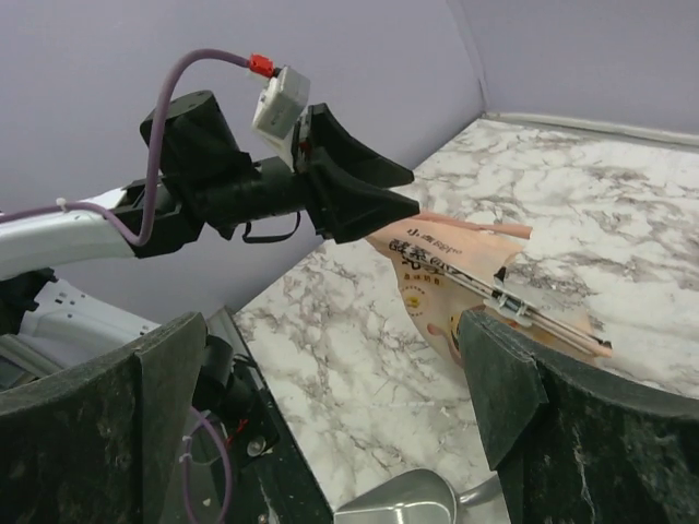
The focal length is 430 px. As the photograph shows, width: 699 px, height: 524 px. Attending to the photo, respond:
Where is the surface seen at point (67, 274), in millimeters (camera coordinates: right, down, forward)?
(-504, 19, 755)

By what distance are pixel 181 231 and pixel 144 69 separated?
0.422 metres

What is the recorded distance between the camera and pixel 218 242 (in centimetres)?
85.3

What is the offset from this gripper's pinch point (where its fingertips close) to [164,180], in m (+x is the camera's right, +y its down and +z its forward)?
(-0.154, -0.090, 0.218)

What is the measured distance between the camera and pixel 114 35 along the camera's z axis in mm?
636

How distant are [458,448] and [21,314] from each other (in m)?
0.519

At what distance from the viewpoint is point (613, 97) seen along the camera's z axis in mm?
720

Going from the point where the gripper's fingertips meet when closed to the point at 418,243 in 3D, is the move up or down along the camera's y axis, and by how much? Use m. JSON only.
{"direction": "up", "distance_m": 0.040}

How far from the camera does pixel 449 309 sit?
0.470 meters

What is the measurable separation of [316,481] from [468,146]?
2.334ft

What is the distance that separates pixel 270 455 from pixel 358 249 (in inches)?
15.89

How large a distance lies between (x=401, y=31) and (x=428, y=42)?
7.0 cm

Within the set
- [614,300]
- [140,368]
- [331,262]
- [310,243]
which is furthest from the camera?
[310,243]

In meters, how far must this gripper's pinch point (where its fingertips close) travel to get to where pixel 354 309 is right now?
0.577

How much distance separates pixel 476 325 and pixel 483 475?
1.284 ft

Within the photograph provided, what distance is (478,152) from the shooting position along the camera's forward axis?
34.77 inches

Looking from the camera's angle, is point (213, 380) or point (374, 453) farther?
point (213, 380)

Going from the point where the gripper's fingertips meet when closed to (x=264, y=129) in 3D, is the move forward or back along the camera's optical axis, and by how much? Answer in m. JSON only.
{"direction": "forward", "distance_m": 0.182}

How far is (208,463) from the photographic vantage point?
2.069 ft

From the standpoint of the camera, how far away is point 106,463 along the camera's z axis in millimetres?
86

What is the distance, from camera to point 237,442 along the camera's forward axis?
2.073ft

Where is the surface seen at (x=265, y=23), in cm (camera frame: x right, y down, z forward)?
(-14.7, -41.3, 73.2)

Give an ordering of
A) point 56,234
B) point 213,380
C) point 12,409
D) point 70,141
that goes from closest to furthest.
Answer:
1. point 12,409
2. point 56,234
3. point 213,380
4. point 70,141

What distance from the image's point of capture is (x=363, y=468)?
1.693ft

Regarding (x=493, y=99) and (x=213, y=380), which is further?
(x=493, y=99)

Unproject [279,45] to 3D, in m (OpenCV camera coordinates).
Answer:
(-0.128, -0.387, 0.756)

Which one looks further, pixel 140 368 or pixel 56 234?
pixel 56 234
